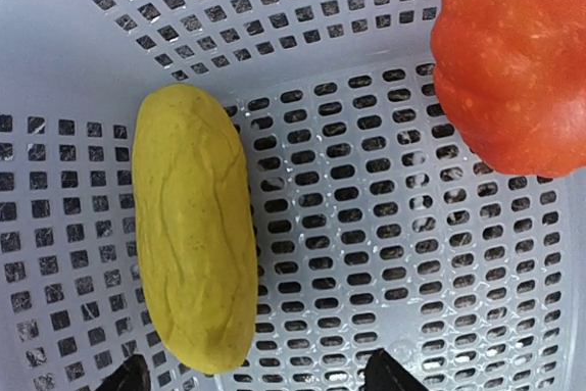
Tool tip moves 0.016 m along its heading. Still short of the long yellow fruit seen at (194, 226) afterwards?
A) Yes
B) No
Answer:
A
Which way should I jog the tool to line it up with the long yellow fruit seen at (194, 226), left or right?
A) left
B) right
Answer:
A
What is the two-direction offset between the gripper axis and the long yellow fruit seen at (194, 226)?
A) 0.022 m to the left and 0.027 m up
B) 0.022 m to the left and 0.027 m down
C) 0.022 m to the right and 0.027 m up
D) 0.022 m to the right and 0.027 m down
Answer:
A
